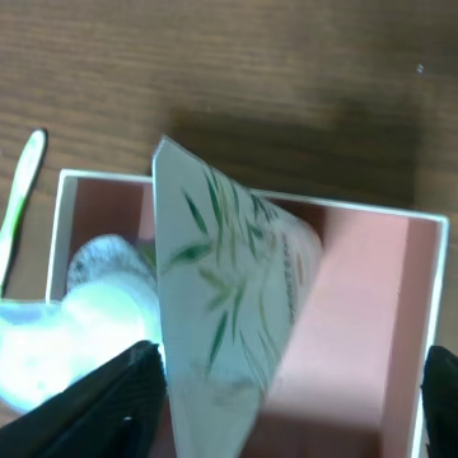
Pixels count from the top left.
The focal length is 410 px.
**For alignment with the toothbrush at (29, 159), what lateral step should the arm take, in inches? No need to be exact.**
8 in to the left.

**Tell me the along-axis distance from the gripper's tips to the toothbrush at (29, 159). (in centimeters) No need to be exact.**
22 cm.

